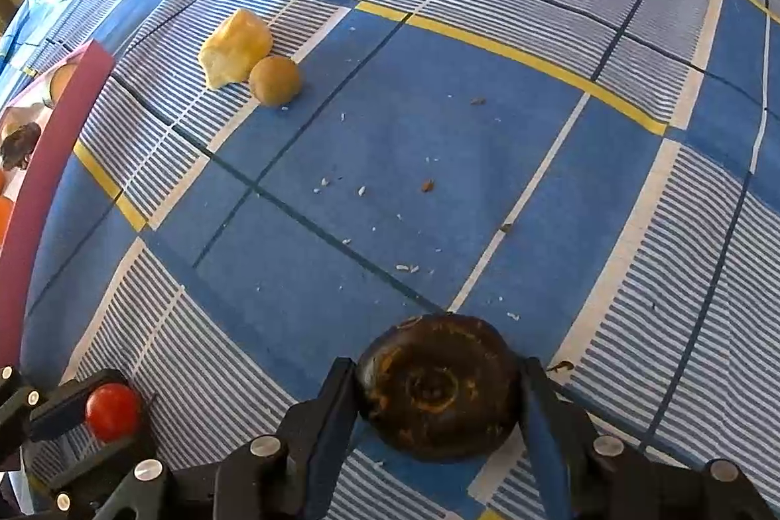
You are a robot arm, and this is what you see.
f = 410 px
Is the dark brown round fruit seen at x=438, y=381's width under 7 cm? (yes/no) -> yes
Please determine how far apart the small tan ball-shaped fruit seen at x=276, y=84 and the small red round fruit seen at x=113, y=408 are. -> Close to 14.9 cm.
